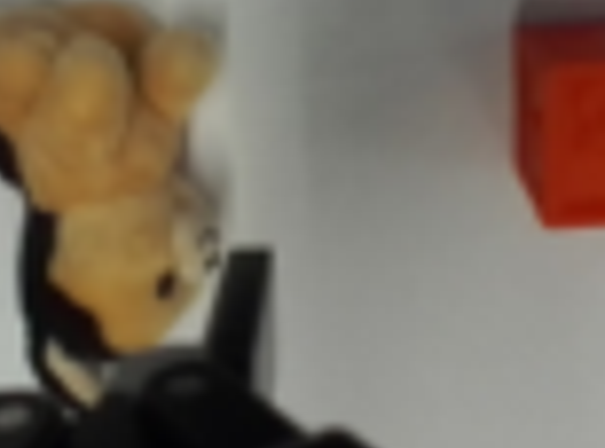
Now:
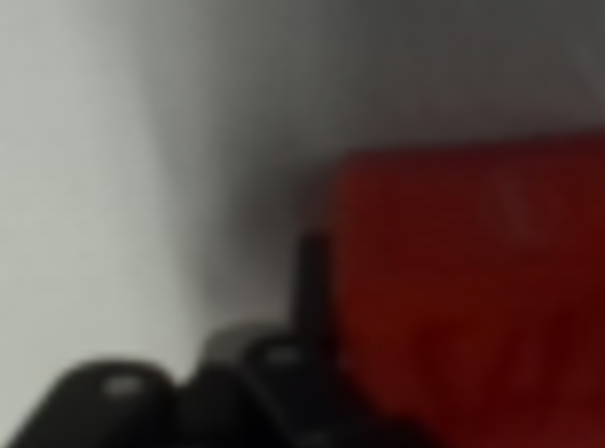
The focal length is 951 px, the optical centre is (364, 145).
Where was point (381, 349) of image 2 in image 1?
[578, 76]
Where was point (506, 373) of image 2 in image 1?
out of view
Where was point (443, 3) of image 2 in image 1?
out of view
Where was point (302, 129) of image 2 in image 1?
[509, 0]
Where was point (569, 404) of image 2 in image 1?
out of view
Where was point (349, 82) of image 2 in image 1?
out of view
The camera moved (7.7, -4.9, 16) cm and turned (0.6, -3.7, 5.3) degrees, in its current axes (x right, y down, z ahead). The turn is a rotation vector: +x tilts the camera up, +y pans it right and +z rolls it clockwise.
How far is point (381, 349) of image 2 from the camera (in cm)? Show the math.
Same point in image 1: (578, 76)
Lens distortion: small
Without the rotation = (578, 76) rotated by (-0.6, 3.7, -5.3) degrees = (636, 62)
Shift in y = 62 - 349 = -287 px
Pixels from centre = 62 - 145 = -83 px
Depth = (focal length * move down - pixels from centre * move ahead) / shift = (951 * (-4.9) - (-83) * 16) / (-287) = (-4659.9 - (-1328)) / (-287) = -3331.9 / (-287) = 11.6 cm
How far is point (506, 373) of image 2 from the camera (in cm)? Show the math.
Same point in image 1: out of view, so can't triangulate
Depth: about 11.7 cm
